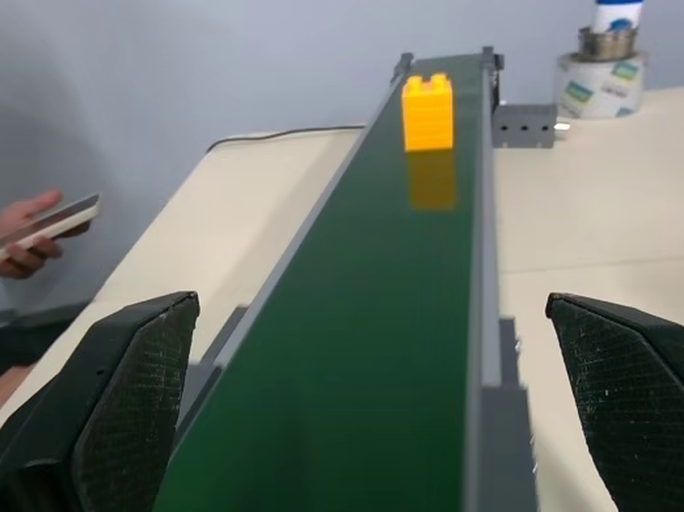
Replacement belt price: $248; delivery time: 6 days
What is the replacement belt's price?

$248

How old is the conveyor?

Can't tell from the photo

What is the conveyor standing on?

A pale, cream-coloured tabletop

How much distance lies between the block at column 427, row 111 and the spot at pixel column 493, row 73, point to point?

25.3 centimetres

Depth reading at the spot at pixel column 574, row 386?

9.5 centimetres

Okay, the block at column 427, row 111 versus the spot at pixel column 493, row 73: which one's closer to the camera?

The block at column 427, row 111

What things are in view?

A conveyor, a toy brick, a hand holding a device, a cable, tape rolls and gripper fingers

